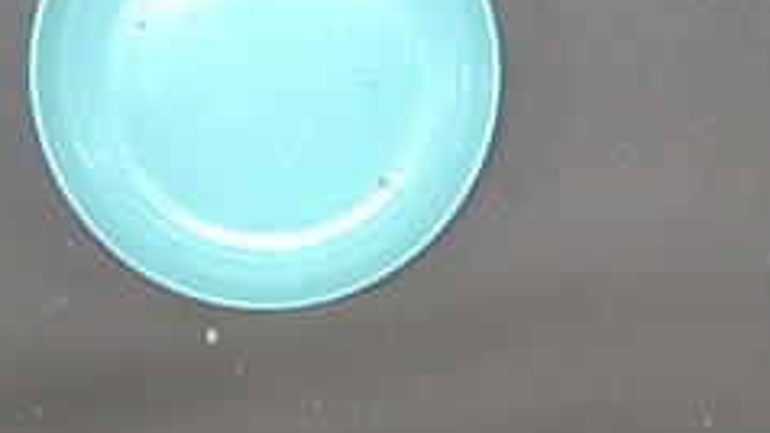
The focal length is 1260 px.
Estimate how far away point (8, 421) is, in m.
0.582
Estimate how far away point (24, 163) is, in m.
0.556
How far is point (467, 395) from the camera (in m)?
0.587
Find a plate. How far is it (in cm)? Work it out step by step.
Pixel: (270, 56)
Opposite edges: (30, 72), (499, 72)
Size in pixels = 499 − 30 = 469 px
True size ≈ 19.9 cm
Distance = focal length × true size / size in pixels = 1260 × 19.9 / 469 = 53.5 cm
